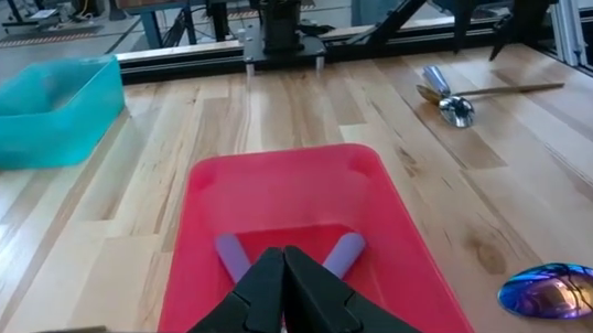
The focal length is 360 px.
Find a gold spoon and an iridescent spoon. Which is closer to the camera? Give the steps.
Gold spoon: pixel (428, 93), depth: about 42.7 cm
Iridescent spoon: pixel (554, 291), depth: about 20.4 cm
Depths: 20.4 < 42.7
Closer to the camera: iridescent spoon
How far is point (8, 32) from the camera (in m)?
5.031
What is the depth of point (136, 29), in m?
4.547
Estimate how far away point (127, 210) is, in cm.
32.8
